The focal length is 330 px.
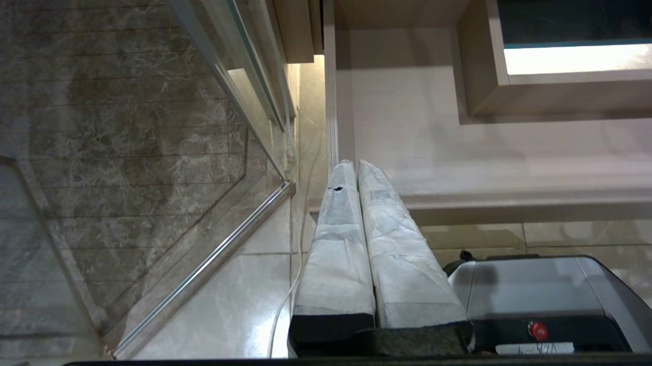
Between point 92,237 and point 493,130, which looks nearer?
point 493,130

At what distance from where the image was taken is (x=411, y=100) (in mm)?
613

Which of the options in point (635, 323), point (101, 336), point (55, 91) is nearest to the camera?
point (635, 323)

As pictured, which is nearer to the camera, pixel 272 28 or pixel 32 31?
pixel 272 28

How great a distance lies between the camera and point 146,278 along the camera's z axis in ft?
2.578

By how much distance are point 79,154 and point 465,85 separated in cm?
95.5

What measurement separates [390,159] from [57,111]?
0.930 meters

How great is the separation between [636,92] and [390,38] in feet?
1.346

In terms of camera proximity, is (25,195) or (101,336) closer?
(101,336)

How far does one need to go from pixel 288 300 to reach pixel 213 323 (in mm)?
181

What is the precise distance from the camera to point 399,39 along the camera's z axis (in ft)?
2.098

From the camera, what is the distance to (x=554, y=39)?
668mm

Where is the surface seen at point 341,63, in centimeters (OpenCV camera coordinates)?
(2.9, -23.7, 63.5)

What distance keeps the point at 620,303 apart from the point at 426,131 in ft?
1.387

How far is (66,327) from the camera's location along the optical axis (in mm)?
767

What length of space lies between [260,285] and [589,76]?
2.443ft

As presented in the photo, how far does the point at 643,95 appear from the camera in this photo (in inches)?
20.84

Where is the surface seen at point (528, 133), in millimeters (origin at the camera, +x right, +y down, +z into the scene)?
(367, -94, 591)

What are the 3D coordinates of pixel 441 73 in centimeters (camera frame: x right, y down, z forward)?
(21.8, -21.2, 62.2)

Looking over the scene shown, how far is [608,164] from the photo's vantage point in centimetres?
57.2

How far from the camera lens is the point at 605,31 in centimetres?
66.8

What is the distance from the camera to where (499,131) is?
59.4cm

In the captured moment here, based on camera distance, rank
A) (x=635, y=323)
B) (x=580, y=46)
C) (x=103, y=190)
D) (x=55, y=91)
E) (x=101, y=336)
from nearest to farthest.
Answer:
1. (x=635, y=323)
2. (x=580, y=46)
3. (x=101, y=336)
4. (x=103, y=190)
5. (x=55, y=91)
